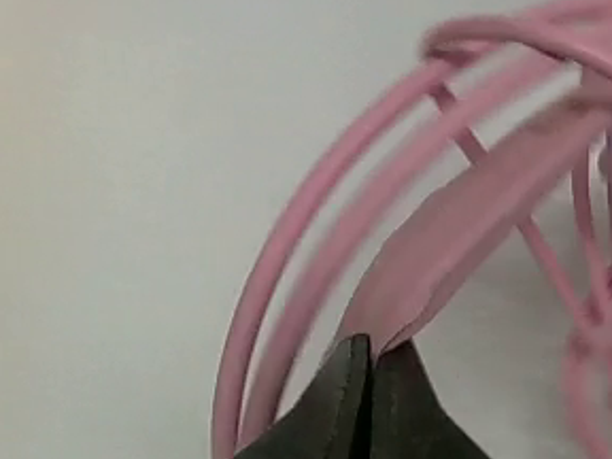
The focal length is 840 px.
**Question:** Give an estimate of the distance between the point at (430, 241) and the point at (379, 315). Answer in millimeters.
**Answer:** around 18 mm

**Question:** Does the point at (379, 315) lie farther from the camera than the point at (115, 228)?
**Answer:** no

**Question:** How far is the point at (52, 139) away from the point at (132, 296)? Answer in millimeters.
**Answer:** around 75 mm

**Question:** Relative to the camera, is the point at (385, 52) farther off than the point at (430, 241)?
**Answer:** yes

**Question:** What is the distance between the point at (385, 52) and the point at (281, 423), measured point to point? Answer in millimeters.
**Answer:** around 234 mm

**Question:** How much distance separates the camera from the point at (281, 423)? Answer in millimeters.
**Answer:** around 103 mm

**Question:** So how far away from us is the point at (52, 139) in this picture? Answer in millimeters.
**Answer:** around 357 mm

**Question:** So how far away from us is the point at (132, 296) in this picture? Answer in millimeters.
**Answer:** around 337 mm

